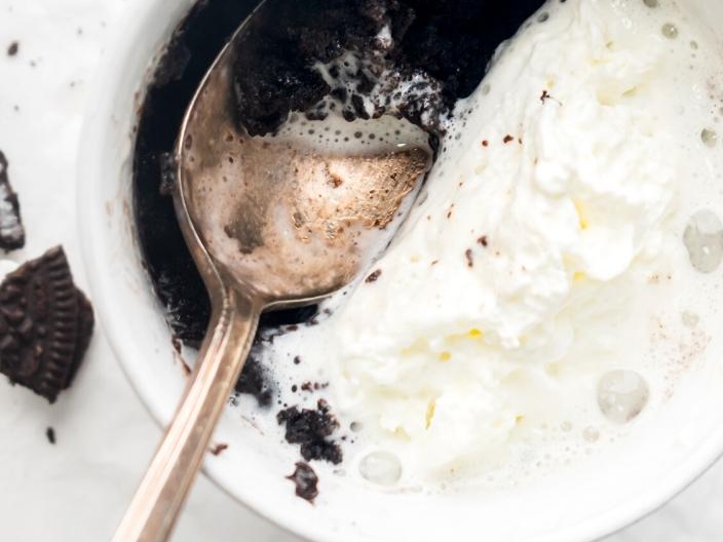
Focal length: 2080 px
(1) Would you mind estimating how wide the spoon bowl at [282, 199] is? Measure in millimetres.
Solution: Close to 31 mm.
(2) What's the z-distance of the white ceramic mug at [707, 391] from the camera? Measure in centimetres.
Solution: Approximately 27.8 cm.
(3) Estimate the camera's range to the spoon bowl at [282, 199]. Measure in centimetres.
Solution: That's 29.4 cm.
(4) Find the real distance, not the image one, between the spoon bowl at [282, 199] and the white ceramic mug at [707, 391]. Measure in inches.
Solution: Best guess: 2.6 in.
